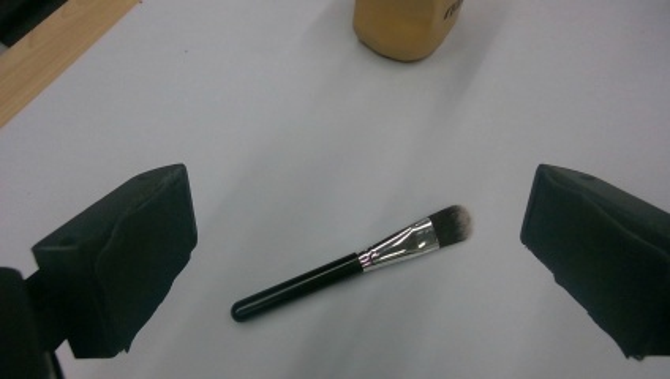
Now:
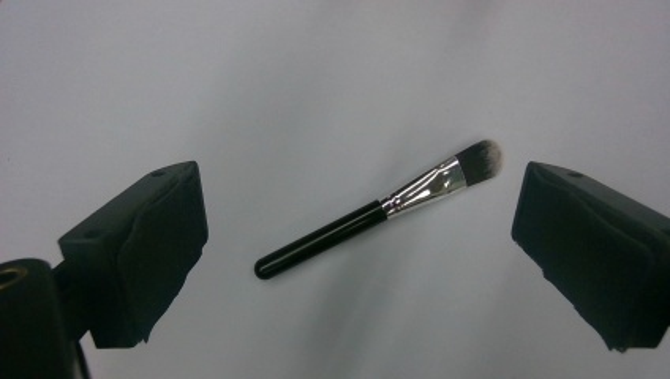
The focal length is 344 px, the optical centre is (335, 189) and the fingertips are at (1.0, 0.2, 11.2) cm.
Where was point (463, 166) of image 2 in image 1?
[436, 228]
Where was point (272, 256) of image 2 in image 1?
[249, 300]
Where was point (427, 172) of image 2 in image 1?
[402, 230]
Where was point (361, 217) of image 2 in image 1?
[337, 267]
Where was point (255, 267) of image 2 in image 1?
[231, 310]
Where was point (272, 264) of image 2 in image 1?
[248, 307]
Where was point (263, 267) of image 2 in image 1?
[238, 309]
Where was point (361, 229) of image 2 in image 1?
[337, 279]
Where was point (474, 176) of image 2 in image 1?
[446, 237]
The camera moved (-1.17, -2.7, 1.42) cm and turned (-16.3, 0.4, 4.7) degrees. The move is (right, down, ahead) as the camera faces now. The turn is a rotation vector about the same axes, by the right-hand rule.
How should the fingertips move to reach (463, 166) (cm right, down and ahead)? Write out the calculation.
Same point in image 1: (436, 228)
Lens distortion: small
With the camera's turn undone = (436, 228) rotated by (16.3, -0.4, -4.7) degrees = (433, 121)
Parallax in y = 121 - 166 = -45 px
Pixels from centre = 121 - 189 = -68 px
Depth = (focal length * move down - pixels from centre * move ahead) / parallax = (344 * (-2.7) - (-68) * 1.42) / (-45) = (-928.8 - (-96.56)) / (-45) = -832.24 / (-45) = 18.5 cm
Right of the camera = (x - centre x) * depth / focal length = (463 - 335) * 18.5 / 344 = 6.9 cm
Down from the camera = (y - centre y) * depth / focal length = (166 - 189) * 18.5 / 344 = -1.2 cm
Offset = (right, down, depth) - fingertips = (6.9, -1.2, 18.5) - (1.0, 0.2, 11.2) = (5.9, -1.4, 7.3) cm
Between the fingers? no
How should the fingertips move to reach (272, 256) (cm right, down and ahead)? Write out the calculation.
Same point in image 1: (249, 300)
Lens distortion: small
With the camera's turn undone = (249, 300) rotated by (16.3, -0.4, -4.7) degrees = (256, 205)
Parallax in y = 205 - 256 = -51 px
Pixels from centre = 205 - 189 = 16 px
Depth = (focal length * move down - pixels from centre * move ahead) / parallax = (344 * (-2.7) - 16 * 1.42) / (-51) = (-928.8 - 22.72) / (-51) = -951.52 / (-51) = 18.7 cm
Right of the camera = (x - centre x) * depth / focal length = (272 - 335) * 18.7 / 344 = -3.4 cm
Down from the camera = (y - centre y) * depth / focal length = (256 - 189) * 18.7 / 344 = 3.6 cm
Offset = (right, down, depth) - fingertips = (-3.4, 3.6, 18.7) - (1.0, 0.2, 11.2) = (-4.4, 3.4, 7.5) cm
Between the fingers? no
